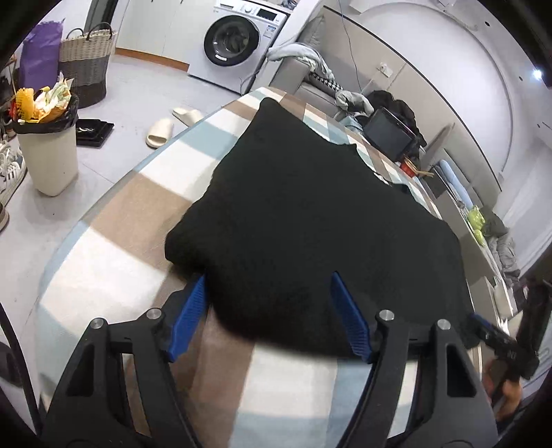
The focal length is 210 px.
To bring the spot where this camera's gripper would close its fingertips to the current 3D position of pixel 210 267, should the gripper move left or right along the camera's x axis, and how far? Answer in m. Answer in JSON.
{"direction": "left", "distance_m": 0.033}

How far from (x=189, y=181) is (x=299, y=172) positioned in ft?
0.360

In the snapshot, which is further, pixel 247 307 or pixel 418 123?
pixel 418 123

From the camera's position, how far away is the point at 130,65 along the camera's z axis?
1315 millimetres

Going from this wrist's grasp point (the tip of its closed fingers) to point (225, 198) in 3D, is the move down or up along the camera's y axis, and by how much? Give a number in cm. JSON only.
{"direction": "up", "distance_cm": 4.5}

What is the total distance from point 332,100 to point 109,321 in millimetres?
1690

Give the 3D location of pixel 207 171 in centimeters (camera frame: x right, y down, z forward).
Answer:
(-6.1, -4.0, 19.8)

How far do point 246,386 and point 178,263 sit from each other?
8.6 centimetres

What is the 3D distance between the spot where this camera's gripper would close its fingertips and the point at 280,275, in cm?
1.0

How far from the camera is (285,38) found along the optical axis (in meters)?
1.257

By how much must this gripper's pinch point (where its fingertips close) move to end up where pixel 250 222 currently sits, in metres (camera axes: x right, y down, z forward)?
(-0.013, -0.028, 0.015)

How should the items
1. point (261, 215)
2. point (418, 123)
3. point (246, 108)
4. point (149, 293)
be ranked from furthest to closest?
point (418, 123), point (246, 108), point (261, 215), point (149, 293)

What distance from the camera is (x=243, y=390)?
8.8 centimetres

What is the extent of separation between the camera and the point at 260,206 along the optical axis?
161 millimetres

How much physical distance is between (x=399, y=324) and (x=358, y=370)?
10.4cm

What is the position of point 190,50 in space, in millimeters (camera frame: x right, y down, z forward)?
(-730, -1509, 1404)

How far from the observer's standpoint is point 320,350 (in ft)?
0.386

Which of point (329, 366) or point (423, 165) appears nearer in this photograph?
point (329, 366)

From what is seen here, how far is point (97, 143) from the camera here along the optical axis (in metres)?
0.641

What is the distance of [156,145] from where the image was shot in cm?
80.5

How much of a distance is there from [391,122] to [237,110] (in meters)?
0.894

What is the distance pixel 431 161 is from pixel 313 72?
68.79 inches

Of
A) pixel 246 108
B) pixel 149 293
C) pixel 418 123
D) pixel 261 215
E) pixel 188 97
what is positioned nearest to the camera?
pixel 149 293

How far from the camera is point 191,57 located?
4.712ft

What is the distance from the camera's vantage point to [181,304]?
0.079 meters

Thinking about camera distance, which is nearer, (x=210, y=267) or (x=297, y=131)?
(x=210, y=267)

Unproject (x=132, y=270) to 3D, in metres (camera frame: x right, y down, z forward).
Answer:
(-0.085, 0.036, 0.107)
